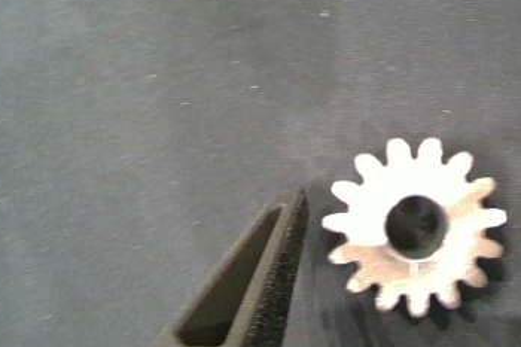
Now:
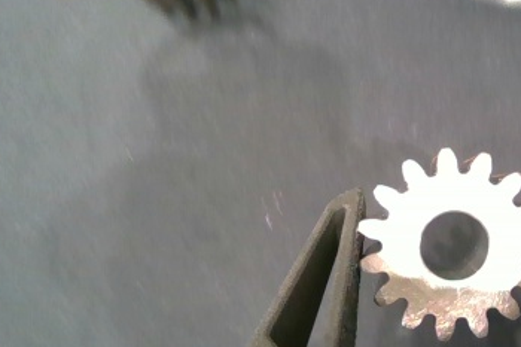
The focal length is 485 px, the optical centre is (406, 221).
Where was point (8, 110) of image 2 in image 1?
out of view
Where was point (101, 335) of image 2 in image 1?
[100, 139]
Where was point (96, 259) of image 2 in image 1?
[96, 41]
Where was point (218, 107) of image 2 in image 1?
out of view
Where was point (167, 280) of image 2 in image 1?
[189, 79]
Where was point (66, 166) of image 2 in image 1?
out of view
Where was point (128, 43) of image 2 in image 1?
out of view
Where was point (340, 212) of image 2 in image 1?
on the gripper
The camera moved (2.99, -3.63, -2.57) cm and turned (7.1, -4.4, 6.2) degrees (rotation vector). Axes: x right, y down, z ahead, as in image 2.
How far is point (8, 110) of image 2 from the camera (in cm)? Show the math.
In image 1: out of view, so can't triangulate
Depth ≈ 16.9 cm
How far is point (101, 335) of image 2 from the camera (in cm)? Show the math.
In image 1: (100, 139)
Lens distortion: small
Without the rotation = (100, 139) rotated by (-7.1, 4.4, -6.2) degrees = (149, 232)
Disparity in y = 232 - 335 = -103 px
Pixels from centre = 232 - 221 = 11 px
Depth = (focal length × move down - pixels from centre × move ahead) / disparity = (485 × (-3.63) - 11 × (-2.57)) / (-103) = (-1760.55 - (-28.27)) / (-103) = -1732.28 / (-103) = 16.8 cm
